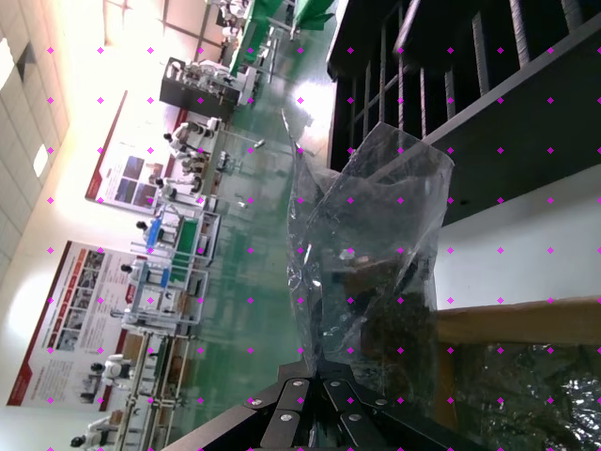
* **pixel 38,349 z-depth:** 6.09 metres
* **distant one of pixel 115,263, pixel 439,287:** pixel 115,263
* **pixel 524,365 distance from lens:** 0.34 metres
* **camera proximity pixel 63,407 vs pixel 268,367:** pixel 268,367
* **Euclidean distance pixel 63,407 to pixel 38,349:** 1.03 metres
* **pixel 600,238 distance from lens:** 0.33 metres
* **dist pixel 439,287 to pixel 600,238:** 0.20 metres
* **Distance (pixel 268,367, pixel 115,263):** 4.90 metres
